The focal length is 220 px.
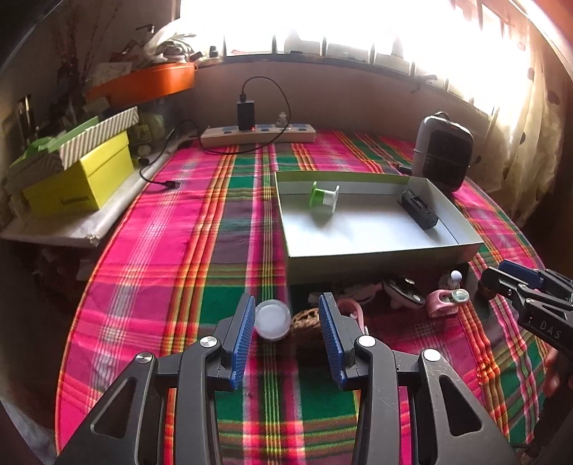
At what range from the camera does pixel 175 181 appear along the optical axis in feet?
0.986

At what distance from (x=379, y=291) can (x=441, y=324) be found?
0.239 feet

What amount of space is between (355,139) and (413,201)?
0.322 metres

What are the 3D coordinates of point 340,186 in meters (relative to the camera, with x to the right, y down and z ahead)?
(0.073, -0.077, 0.289)

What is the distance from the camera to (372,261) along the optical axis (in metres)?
0.176

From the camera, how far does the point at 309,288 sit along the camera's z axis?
0.618ft

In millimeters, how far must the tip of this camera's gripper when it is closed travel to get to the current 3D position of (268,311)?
31

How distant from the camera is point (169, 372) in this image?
2.44 inches

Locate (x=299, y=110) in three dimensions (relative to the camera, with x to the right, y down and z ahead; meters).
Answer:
(0.036, -0.373, 0.540)

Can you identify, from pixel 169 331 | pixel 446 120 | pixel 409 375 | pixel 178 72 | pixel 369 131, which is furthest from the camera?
pixel 369 131

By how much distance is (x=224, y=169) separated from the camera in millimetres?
348

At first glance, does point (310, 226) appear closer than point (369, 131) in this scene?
Yes

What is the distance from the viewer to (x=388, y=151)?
18.39 inches

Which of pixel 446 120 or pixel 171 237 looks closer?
pixel 171 237

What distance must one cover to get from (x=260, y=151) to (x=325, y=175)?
195 millimetres

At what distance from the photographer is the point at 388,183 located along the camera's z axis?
11.44 inches

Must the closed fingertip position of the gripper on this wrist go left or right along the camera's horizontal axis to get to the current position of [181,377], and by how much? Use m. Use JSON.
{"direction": "left", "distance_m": 0.034}

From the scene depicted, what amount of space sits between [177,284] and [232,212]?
114 mm

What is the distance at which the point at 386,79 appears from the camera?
45.9 centimetres

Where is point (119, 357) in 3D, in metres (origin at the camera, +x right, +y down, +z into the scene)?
(-0.139, 0.095, 0.126)

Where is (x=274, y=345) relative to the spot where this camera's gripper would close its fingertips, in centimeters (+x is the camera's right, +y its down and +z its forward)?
(-0.9, 4.1, 2.1)

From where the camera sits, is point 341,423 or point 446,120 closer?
point 341,423

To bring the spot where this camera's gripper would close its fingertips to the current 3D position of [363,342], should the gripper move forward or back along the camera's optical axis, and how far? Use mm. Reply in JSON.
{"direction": "back", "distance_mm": 54}

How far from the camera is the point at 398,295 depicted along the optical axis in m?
0.158

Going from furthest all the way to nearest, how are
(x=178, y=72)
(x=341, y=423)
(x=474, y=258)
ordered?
(x=178, y=72), (x=474, y=258), (x=341, y=423)

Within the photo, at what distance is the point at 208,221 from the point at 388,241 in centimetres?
21.0

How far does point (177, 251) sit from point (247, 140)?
1.065 feet
